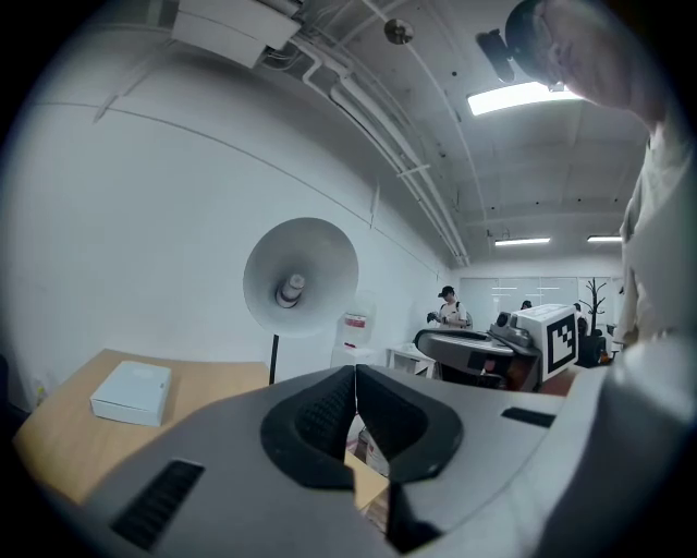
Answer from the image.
### Where in the image do you see a thin black stem, and how far from the camera (in cm)? If something is missing from the image, reply 'null'.
<272, 363>, 32 cm

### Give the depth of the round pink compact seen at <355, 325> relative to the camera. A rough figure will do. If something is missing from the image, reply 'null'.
null

